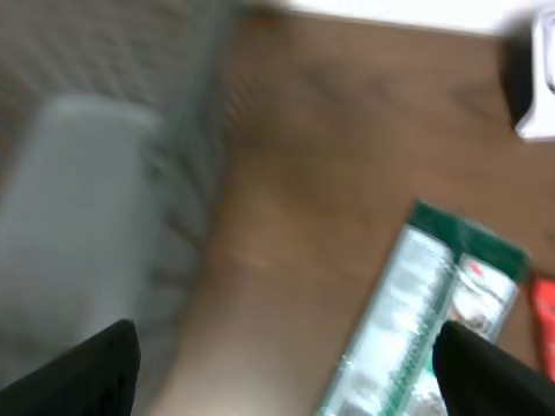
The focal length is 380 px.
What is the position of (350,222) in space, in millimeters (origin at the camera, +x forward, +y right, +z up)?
(439, 86, -17)

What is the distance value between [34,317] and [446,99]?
547 millimetres

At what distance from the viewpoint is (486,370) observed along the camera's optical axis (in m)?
0.070

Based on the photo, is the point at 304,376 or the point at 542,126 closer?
the point at 304,376

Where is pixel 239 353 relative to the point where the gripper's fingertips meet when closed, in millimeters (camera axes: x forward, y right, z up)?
(308, -41, -122)

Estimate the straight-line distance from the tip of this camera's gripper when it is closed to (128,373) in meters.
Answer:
0.039

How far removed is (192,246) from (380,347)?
23.0cm

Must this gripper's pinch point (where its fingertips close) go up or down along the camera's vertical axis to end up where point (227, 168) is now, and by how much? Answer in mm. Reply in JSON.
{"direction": "up", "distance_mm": 82}

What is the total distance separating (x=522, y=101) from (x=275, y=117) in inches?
11.91

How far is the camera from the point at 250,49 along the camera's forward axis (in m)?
0.499

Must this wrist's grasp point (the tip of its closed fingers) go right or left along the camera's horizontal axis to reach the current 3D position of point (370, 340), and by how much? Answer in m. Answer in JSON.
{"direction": "right", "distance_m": 0.100}

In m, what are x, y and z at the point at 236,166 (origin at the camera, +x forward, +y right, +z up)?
(0.457, -0.050, 0.050)

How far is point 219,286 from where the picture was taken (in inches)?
16.59

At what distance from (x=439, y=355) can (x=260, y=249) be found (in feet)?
1.134

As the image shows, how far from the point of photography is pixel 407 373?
1.261ft

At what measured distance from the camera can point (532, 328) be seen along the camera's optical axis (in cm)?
40.7

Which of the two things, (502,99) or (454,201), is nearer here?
(454,201)

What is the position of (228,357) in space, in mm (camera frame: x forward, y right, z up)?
(402, -53, -161)

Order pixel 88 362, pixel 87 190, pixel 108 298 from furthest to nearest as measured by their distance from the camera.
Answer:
1. pixel 87 190
2. pixel 108 298
3. pixel 88 362

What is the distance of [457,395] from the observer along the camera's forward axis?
83mm

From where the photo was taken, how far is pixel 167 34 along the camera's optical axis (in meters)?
0.448

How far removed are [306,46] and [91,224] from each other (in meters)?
0.348

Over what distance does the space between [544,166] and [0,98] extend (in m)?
0.657

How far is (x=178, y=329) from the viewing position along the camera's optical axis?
409 mm

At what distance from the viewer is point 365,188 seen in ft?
1.473

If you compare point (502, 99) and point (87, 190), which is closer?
point (87, 190)

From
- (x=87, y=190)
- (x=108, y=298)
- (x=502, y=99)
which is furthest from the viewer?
(x=502, y=99)
